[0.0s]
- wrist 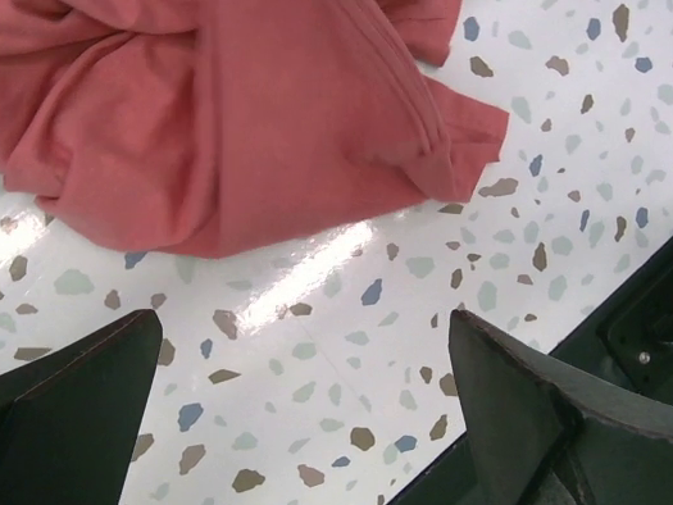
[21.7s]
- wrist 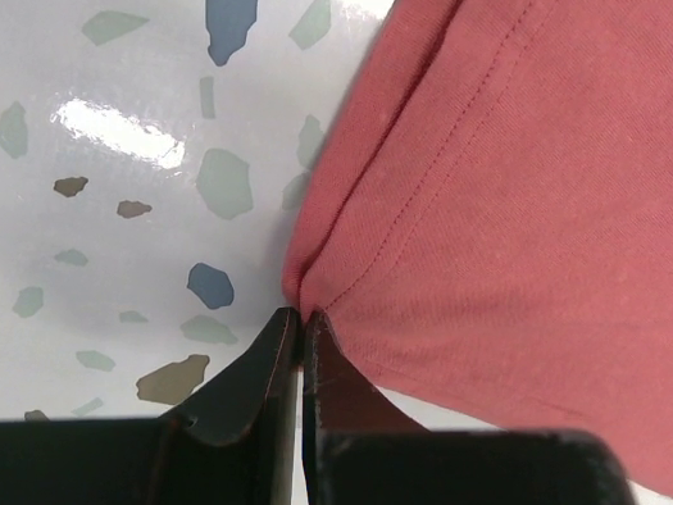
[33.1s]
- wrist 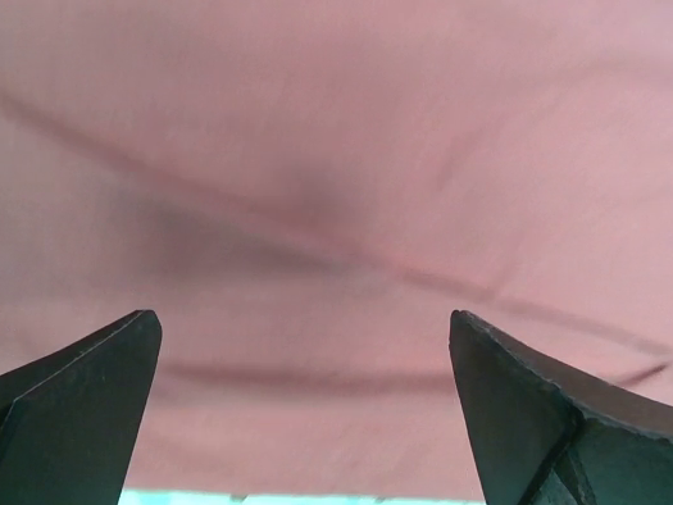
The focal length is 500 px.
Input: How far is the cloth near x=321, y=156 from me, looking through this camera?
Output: 181 millimetres
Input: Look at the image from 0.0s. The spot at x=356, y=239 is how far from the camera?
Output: 320 millimetres
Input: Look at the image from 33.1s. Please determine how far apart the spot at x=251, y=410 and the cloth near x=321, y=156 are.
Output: 113 millimetres
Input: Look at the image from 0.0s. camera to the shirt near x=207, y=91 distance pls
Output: 250 millimetres
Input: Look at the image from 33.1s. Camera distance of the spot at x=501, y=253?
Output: 218 millimetres
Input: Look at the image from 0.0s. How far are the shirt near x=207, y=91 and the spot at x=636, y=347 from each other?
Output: 355 millimetres
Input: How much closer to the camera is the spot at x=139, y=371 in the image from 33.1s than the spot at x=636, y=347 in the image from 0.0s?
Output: 248 millimetres
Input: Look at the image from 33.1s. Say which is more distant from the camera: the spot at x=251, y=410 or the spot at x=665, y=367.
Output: the spot at x=665, y=367
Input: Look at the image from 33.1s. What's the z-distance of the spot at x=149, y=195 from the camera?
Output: 170 millimetres
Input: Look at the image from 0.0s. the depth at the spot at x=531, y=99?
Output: 346 millimetres
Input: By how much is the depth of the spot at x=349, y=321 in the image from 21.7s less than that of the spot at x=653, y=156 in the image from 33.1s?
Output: 70 millimetres
